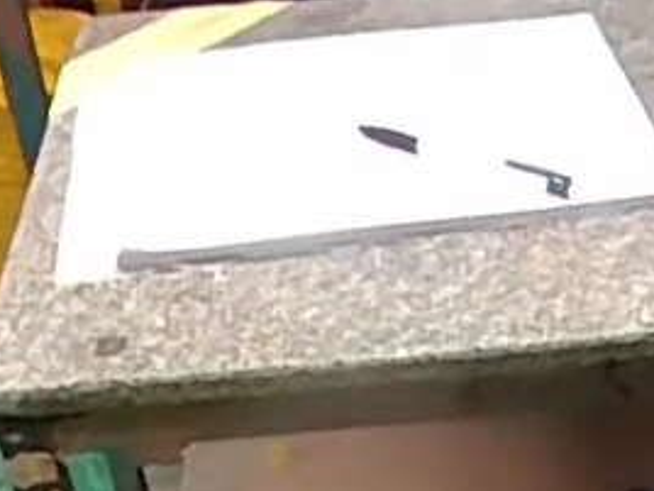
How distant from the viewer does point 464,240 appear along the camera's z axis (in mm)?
701

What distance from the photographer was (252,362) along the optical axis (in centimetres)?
64.2

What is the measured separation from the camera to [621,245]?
0.690m

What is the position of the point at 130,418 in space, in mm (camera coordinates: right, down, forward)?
(-91, 81, 656)

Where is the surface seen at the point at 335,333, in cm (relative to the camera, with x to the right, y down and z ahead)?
(0.4, 4.1, 65.3)

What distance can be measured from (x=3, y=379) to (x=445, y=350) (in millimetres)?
202

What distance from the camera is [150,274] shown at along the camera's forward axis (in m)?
0.705

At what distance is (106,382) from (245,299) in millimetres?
82

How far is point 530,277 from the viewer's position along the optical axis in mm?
677

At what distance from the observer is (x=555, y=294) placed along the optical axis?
2.179ft

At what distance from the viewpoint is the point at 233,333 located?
0.664 metres

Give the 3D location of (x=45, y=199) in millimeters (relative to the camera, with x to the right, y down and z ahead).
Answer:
(-154, -25, 782)

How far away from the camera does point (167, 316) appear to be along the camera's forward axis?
0.675m

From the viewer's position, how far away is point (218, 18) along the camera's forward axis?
0.929m

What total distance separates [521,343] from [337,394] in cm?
8.8
